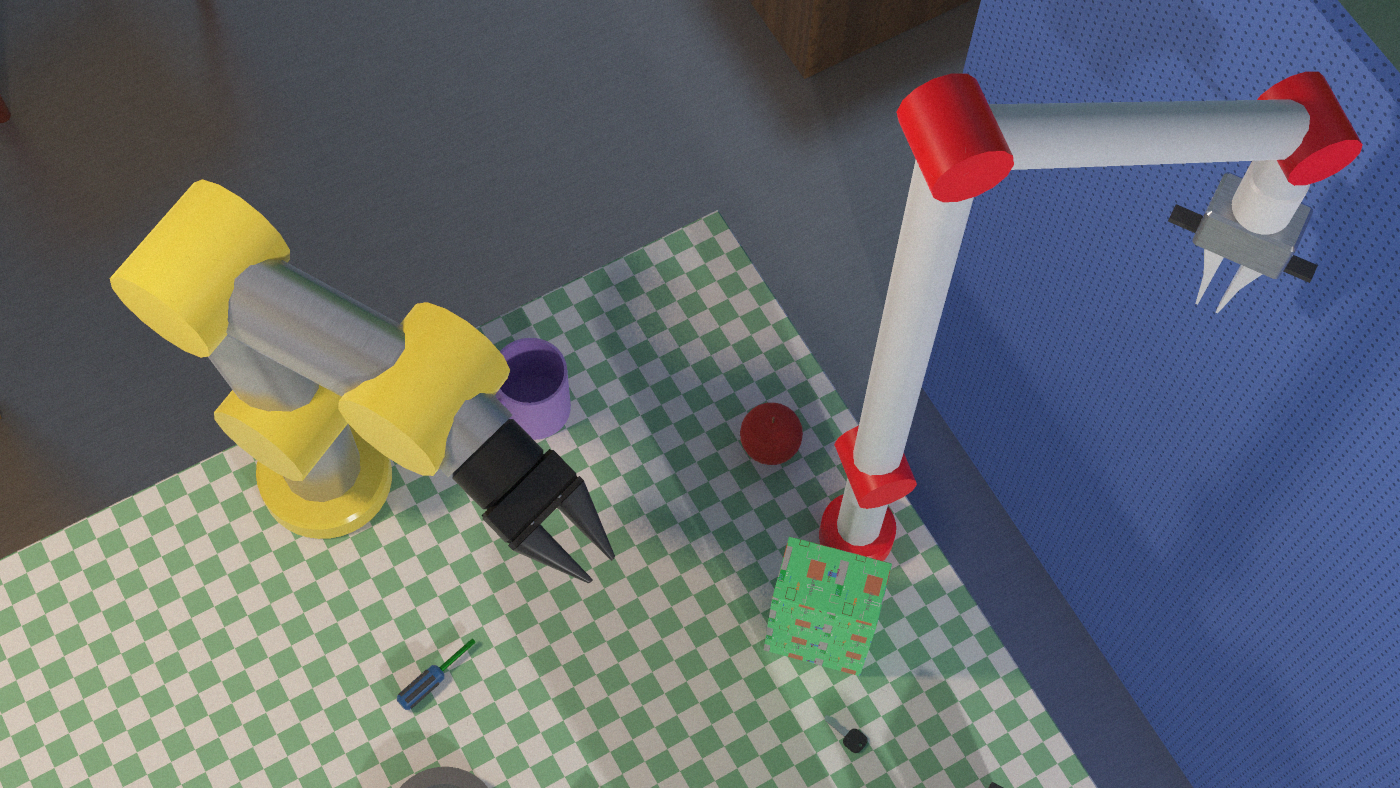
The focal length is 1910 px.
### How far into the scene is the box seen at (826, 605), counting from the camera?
1.78 m

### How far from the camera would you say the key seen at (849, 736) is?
1.90 m

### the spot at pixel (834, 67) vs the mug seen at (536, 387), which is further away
The spot at pixel (834, 67)

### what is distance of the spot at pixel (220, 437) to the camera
2.77 m

